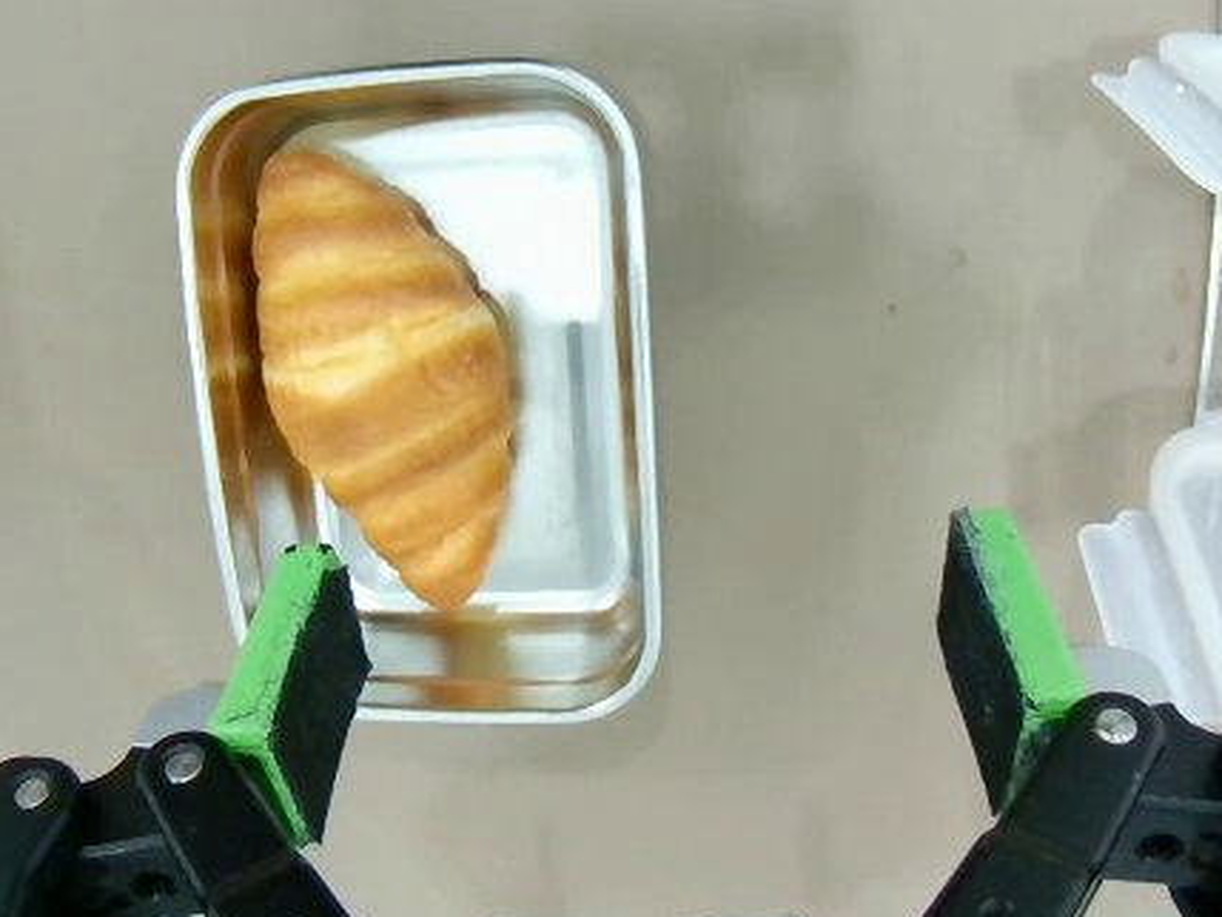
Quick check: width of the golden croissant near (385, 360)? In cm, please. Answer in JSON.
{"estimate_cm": 7.0}
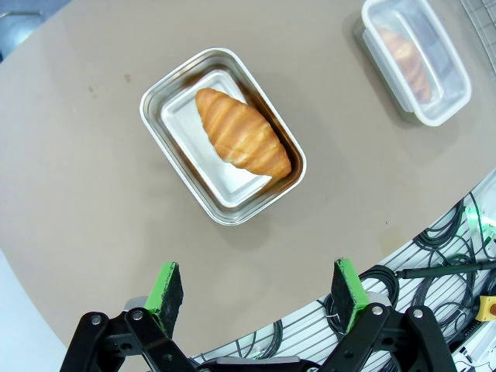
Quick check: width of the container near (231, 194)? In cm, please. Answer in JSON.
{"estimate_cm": 13.3}
